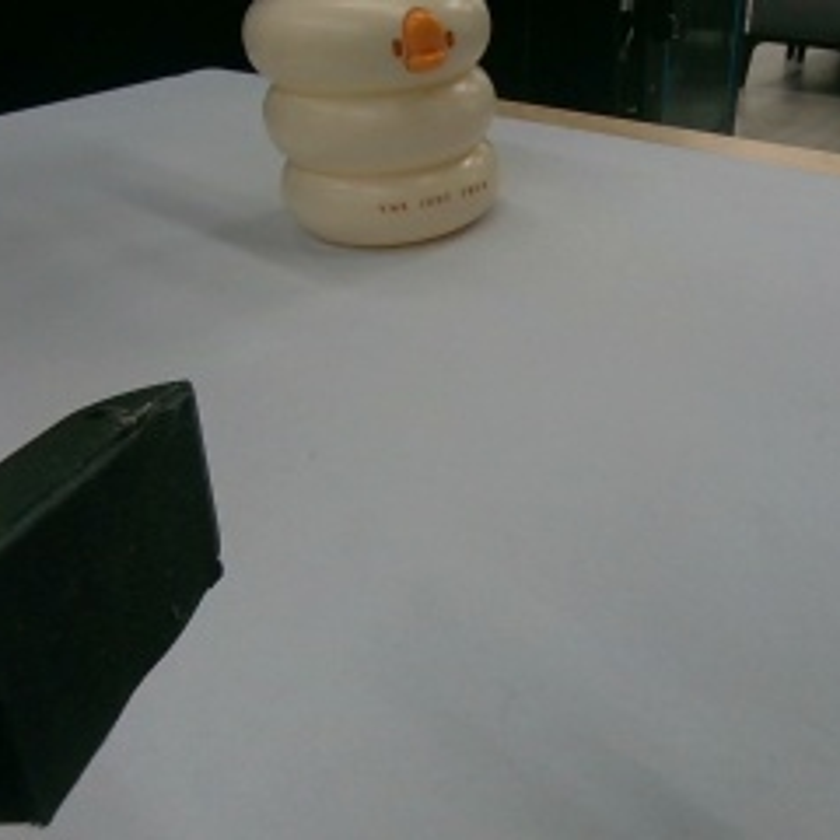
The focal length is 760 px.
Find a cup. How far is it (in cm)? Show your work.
Pixel: (386, 120)
Edges: (267, 124), (488, 124)
Size in pixels = 488 - 267 = 221 px
Actual size ~ 9.3 cm
Distance from the camera = focal length * actual size / size in pixels = 760 * 9.3 / 221 = 32.0 cm
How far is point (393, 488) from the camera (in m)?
0.211
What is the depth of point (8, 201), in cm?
41.5
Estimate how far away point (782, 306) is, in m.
0.283
